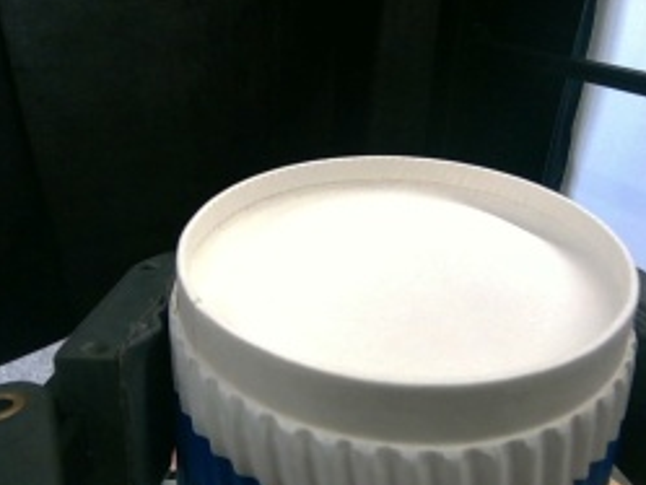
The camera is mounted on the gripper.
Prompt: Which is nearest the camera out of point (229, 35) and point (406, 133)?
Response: point (229, 35)

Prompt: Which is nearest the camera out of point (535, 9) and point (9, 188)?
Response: point (9, 188)

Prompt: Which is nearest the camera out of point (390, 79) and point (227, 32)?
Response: point (227, 32)

